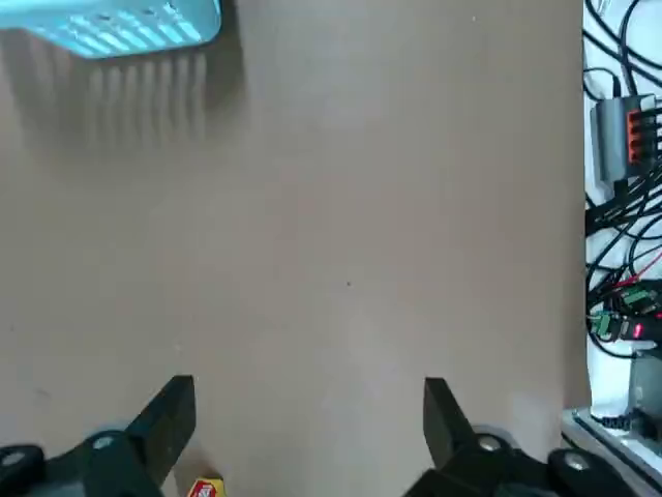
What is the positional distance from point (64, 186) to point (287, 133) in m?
0.26

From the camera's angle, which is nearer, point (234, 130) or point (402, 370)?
point (234, 130)

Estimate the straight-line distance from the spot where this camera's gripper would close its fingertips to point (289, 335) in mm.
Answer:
343

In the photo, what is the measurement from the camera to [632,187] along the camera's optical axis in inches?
18.87

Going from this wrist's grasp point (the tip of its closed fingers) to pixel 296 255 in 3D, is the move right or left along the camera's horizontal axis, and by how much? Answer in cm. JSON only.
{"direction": "left", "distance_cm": 3.5}

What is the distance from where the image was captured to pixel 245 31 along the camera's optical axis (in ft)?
1.46

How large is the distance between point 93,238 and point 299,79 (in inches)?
11.90

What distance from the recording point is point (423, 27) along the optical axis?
1.487ft

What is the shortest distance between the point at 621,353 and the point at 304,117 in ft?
1.64

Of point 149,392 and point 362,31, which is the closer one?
point 362,31

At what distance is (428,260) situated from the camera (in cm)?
48.8

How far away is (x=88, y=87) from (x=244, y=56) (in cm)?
17.8

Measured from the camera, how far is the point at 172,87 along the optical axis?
44.9cm

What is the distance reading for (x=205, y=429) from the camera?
0.50 metres

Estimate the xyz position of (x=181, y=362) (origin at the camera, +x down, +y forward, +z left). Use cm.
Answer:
(13.3, 49.1, 18.6)

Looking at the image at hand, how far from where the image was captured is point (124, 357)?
0.49 metres

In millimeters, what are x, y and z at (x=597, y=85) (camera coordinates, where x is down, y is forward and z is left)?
(-200, 472, -314)

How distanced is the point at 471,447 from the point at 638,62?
1.854ft

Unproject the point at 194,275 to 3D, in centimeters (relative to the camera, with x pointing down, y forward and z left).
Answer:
(2.6, 47.8, 16.4)

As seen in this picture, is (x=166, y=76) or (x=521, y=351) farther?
(x=521, y=351)

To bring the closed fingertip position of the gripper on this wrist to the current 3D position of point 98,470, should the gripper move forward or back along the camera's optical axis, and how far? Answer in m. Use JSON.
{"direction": "back", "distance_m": 0.071}

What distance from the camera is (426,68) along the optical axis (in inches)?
18.08

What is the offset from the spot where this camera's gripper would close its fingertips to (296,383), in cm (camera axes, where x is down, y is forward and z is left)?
(11.1, 34.5, 3.7)

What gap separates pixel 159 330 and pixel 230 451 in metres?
0.18

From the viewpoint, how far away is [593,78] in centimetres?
47.0
